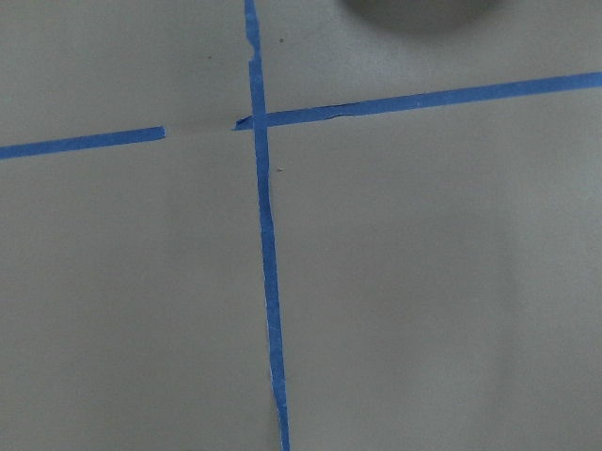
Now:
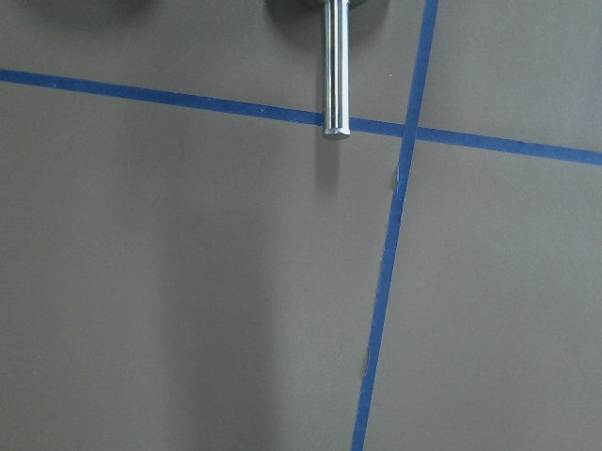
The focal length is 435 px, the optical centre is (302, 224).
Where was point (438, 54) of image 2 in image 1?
out of view
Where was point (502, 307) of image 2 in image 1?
out of view
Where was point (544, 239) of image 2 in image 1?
out of view
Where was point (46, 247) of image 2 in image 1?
[447, 296]
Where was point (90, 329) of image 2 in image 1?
[527, 387]
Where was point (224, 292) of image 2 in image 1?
out of view
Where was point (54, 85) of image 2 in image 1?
[418, 106]
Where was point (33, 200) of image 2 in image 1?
[419, 242]
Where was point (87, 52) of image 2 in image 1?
[450, 59]
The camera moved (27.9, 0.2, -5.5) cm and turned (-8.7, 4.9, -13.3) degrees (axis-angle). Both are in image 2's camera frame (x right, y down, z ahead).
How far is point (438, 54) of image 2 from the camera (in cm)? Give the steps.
Match in image 1: out of view, so can't triangulate
Estimated depth ≈ 33.9 cm
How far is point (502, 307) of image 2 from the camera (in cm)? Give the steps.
Match in image 1: out of view, so can't triangulate
Estimated depth ≈ 35.3 cm
